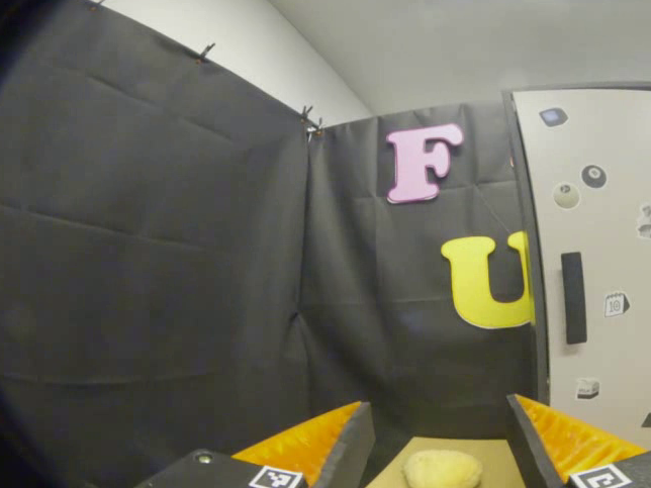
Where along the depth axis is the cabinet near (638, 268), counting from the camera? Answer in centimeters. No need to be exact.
31 centimeters, roughly.

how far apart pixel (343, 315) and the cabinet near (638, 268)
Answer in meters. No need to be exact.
About 0.89 meters.

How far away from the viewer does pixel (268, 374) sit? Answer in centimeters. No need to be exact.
Roughly 97 centimeters.

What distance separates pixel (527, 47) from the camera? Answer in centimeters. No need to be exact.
Estimated at 164 centimeters.

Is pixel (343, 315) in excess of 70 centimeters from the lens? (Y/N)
Y

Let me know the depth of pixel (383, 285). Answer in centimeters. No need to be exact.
Roughly 103 centimeters from the viewpoint.

